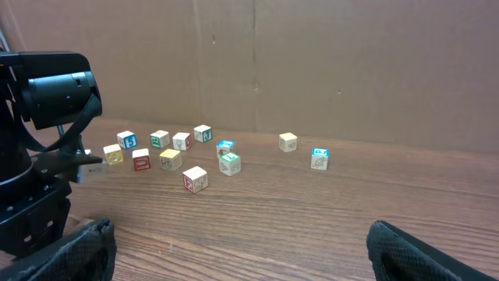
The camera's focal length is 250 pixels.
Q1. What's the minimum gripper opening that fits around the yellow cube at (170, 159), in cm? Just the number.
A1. 3.9

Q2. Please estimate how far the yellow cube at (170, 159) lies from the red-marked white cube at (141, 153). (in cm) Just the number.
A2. 6.3

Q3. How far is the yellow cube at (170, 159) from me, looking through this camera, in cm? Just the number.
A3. 47.8

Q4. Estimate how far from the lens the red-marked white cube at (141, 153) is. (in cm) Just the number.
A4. 49.1

